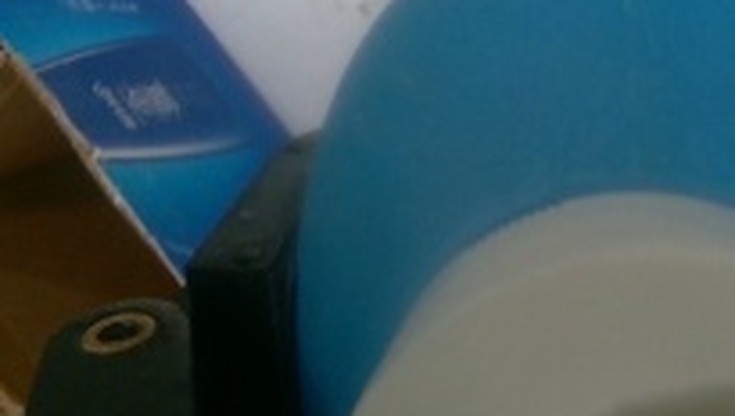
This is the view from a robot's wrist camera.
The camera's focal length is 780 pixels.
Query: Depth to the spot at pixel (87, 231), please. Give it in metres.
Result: 0.416 m
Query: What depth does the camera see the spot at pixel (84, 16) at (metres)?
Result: 0.341 m
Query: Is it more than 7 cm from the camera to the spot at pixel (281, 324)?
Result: yes
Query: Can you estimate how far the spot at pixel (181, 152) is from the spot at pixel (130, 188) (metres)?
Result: 0.047 m
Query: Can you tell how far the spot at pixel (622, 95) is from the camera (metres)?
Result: 0.083 m
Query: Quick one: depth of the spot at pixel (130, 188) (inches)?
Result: 11.6 in
